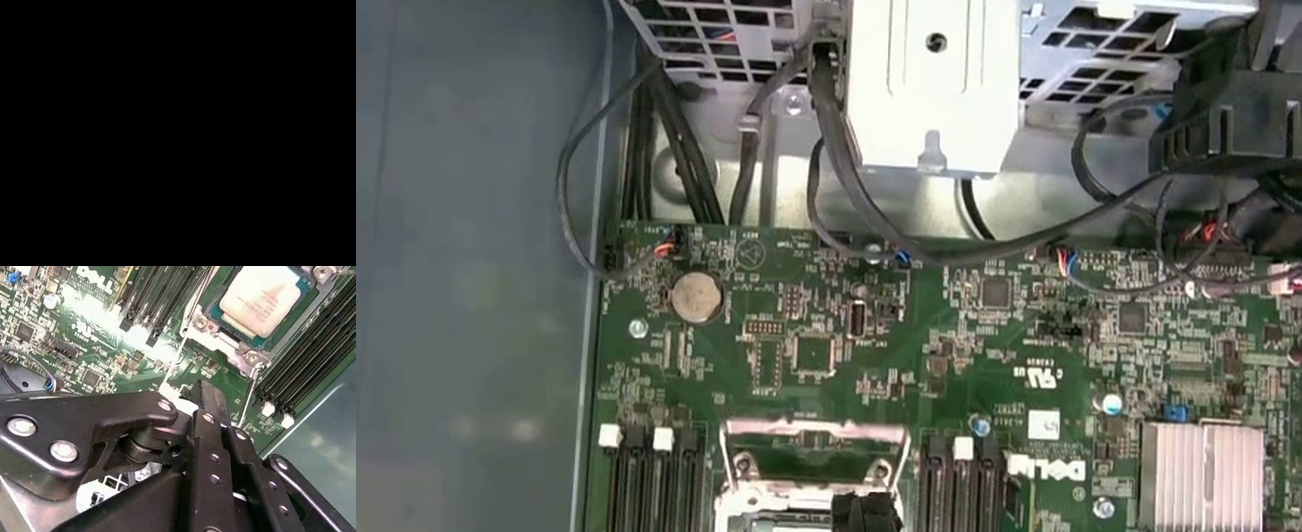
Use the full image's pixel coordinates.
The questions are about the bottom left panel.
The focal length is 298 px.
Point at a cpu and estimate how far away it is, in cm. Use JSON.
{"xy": [265, 298], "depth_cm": 19.6}
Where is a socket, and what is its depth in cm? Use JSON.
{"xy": [240, 355], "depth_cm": 22.0}
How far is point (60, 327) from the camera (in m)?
0.220
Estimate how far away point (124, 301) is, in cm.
20.0
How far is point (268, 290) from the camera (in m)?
0.194
